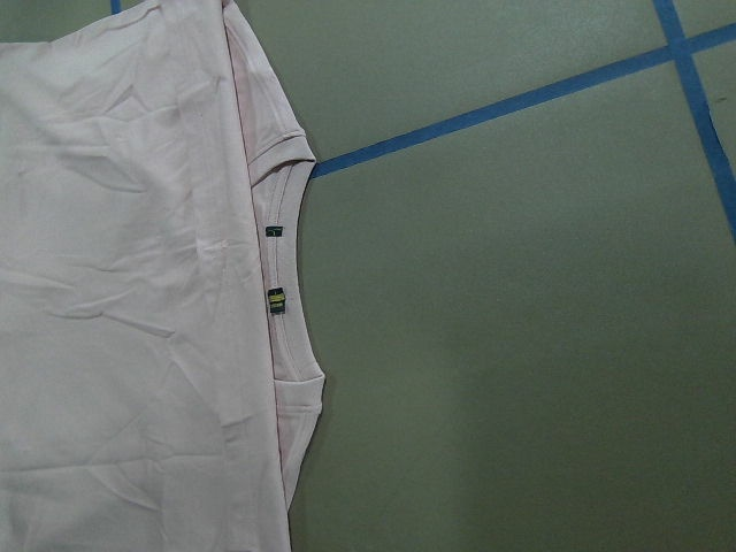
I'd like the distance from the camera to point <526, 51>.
344 mm
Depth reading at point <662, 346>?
296 mm
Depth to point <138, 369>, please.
401 mm
